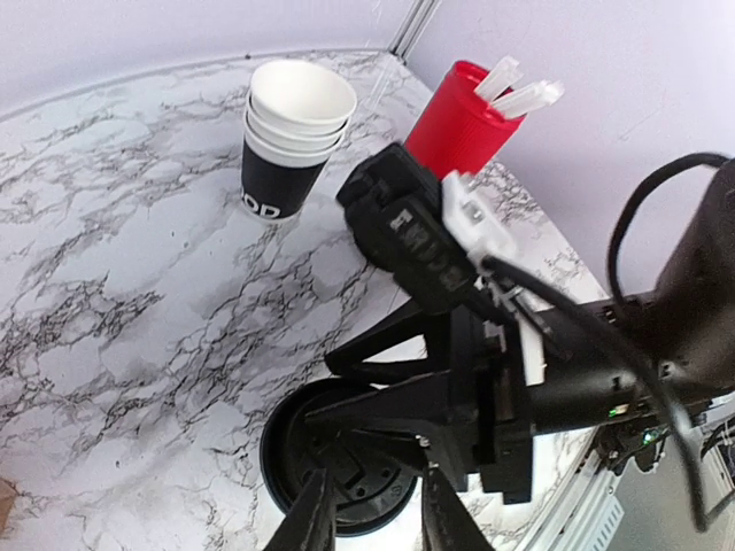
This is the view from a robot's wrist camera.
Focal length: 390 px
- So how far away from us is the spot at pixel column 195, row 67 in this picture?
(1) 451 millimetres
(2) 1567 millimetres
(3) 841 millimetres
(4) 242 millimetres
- 1
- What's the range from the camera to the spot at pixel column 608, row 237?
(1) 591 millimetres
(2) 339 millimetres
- 1
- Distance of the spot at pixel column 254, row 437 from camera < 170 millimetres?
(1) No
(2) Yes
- 1
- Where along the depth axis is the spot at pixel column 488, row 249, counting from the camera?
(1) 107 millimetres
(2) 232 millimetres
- 1
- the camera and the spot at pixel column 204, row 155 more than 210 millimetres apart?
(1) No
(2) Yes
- 2
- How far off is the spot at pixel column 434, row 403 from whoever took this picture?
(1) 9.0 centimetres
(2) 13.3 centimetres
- 2
